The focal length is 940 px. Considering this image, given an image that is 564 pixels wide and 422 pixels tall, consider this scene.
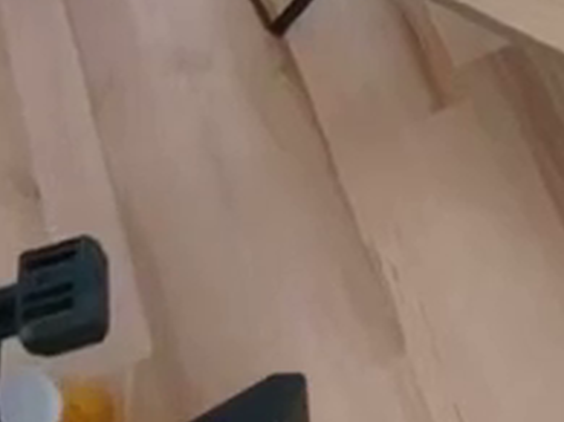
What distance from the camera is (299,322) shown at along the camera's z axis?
55.2 cm

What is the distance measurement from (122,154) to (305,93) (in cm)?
12.4

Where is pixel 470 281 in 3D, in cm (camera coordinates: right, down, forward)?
(10.9, 4.1, 53.1)

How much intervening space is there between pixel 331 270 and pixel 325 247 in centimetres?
1.6

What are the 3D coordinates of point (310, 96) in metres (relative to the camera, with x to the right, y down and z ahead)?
(0.021, -0.073, 0.616)

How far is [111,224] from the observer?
619mm

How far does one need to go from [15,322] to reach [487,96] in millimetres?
307

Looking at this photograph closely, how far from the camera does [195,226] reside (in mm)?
601

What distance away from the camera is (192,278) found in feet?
1.921

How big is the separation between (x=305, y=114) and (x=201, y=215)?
0.300 ft

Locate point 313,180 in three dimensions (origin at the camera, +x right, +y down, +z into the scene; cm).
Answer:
(2.2, -1.8, 59.0)

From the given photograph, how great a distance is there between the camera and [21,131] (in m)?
0.670

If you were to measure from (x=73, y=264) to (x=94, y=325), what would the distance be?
3.0 centimetres

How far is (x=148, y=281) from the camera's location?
0.594m

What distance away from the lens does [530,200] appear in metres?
0.539

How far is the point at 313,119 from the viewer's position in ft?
1.995

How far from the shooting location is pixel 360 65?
2.017 feet
